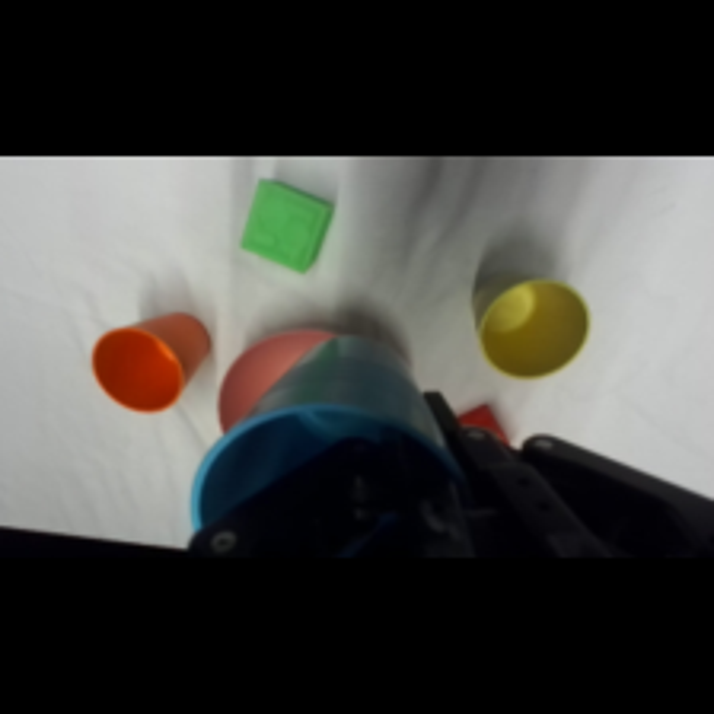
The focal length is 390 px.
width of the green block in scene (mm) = 56
